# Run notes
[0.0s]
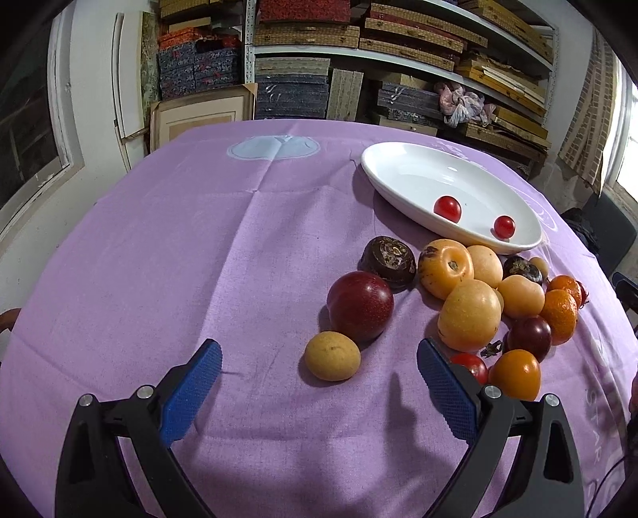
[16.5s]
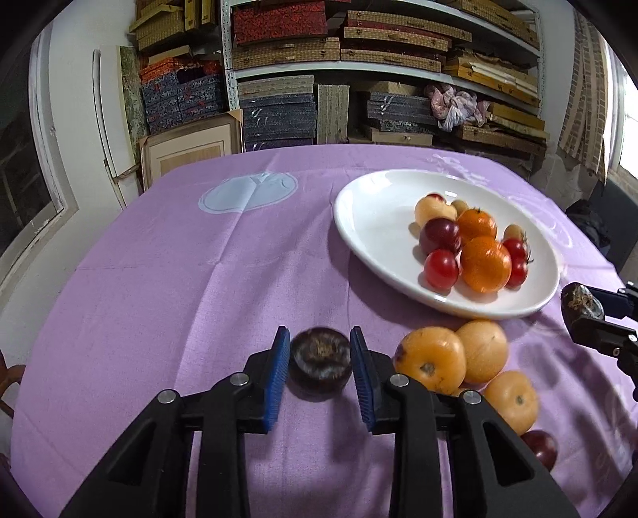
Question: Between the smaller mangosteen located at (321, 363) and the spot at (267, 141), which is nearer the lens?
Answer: the smaller mangosteen located at (321, 363)

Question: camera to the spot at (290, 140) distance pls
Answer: 117.7 cm

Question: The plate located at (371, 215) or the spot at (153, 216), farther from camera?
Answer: the spot at (153, 216)

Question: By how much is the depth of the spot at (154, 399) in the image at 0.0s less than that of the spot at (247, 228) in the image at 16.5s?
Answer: 22.2 cm

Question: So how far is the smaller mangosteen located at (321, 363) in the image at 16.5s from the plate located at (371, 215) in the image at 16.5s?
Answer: 19.1 cm

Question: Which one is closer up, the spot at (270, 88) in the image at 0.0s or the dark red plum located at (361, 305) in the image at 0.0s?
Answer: the dark red plum located at (361, 305) in the image at 0.0s

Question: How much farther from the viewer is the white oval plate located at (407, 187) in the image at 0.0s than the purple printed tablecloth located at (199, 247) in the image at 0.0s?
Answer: 8.8 cm

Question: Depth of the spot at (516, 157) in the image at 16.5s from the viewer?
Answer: 102.8 cm

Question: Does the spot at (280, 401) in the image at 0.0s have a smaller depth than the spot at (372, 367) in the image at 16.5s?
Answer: no

